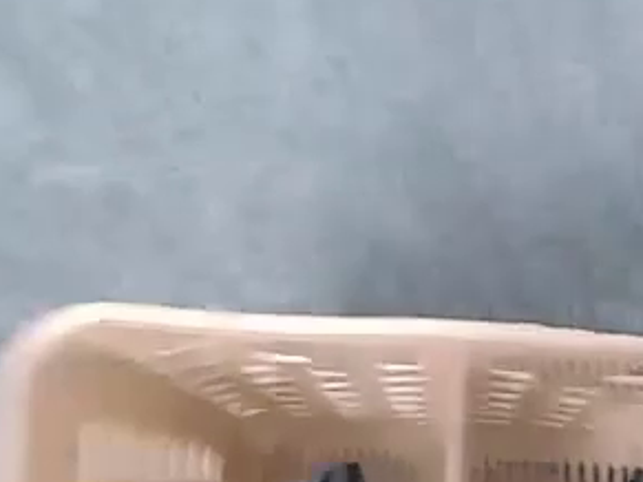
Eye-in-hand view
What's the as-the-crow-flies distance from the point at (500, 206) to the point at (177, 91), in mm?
120 mm.
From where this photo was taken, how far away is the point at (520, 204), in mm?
334 mm.
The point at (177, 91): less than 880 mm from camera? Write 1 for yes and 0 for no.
1
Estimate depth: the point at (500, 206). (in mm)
335 mm.
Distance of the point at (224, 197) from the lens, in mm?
348 mm.
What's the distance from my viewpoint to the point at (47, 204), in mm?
356 mm.
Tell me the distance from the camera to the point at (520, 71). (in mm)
349 mm.
